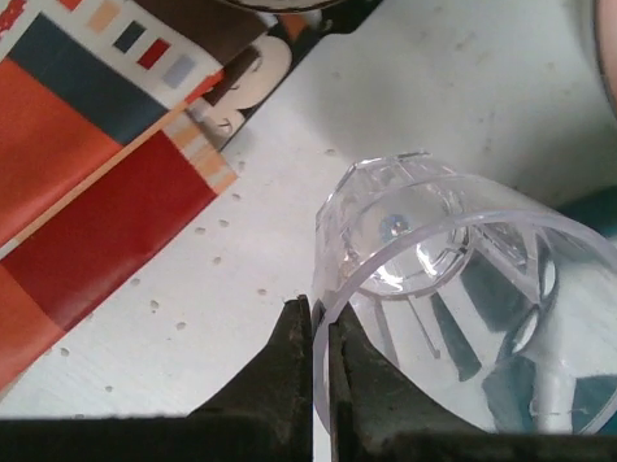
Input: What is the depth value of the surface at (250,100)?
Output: That's 234mm.
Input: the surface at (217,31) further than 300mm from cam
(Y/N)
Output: N
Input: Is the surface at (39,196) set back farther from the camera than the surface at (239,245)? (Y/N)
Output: N
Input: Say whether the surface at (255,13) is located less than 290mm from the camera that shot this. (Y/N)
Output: Y
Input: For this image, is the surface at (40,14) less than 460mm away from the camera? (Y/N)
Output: Y
